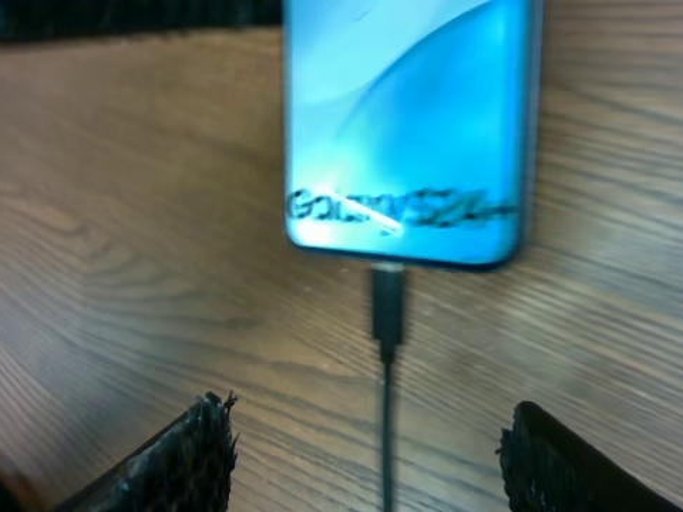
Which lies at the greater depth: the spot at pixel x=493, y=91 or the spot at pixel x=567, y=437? The spot at pixel x=493, y=91.
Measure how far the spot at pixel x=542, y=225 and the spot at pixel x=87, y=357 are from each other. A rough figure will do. Approximately 31 centimetres.
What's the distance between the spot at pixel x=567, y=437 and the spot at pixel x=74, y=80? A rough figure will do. Approximately 45 centimetres.
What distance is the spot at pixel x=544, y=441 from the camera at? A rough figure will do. Approximately 7 centimetres.
